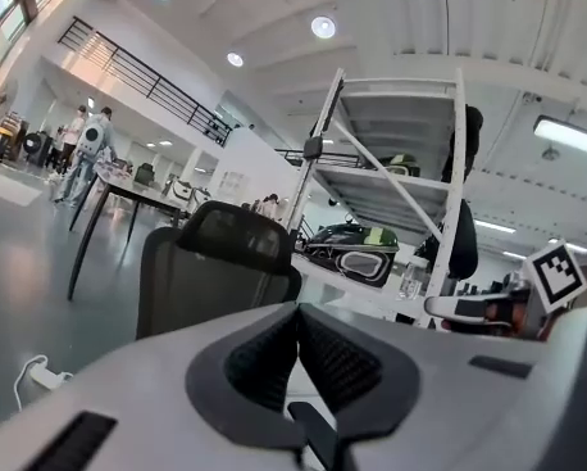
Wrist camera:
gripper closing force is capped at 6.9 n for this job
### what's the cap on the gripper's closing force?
the closing force is capped at 6.9 n.

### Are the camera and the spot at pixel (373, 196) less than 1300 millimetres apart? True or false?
true

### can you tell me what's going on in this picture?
a gripper is over a pale work surface in a big bright workshop, with a black mesh chair, a tall white shelving rack holding bags, and people standing in the background.

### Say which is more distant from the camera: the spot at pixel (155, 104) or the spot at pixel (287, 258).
the spot at pixel (155, 104)

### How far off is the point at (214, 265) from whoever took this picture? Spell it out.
six hundred ten millimetres

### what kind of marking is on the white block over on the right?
it has a black and white square pattern that looks like a printed tracking marker.

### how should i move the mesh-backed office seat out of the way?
hold the backrest frame and push gently

